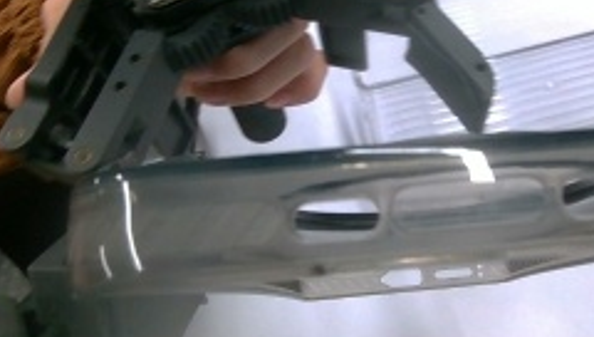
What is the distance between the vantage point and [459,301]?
261 millimetres

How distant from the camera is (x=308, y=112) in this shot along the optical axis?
0.40m

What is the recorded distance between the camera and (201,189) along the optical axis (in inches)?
2.51

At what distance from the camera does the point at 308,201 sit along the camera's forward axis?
6.2 centimetres

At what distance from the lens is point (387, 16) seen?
17.5 centimetres

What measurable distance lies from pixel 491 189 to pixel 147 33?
14.4 cm

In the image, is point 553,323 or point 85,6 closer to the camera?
point 85,6

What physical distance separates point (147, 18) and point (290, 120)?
0.728ft

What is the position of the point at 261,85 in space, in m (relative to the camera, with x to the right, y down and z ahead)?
(-0.014, -0.035, 0.230)

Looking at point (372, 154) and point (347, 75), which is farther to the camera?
point (347, 75)

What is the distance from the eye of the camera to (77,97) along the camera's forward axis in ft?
0.58

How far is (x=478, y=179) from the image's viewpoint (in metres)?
0.06

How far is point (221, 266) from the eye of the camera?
6.4cm

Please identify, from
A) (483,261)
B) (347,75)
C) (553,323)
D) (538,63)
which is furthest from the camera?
(347,75)

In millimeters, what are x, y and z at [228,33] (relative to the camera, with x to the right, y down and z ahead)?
(-23, -47, 192)

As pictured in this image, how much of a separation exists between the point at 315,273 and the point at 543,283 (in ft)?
0.75

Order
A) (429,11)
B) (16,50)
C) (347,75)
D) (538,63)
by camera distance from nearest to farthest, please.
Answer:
(429,11) < (16,50) < (538,63) < (347,75)

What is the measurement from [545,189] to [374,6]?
0.13 m

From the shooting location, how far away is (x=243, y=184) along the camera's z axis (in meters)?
0.06

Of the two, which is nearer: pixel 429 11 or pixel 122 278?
pixel 122 278

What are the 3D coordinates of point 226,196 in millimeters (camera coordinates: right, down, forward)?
(-8, 3, 63)

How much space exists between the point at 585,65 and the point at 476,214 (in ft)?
1.14
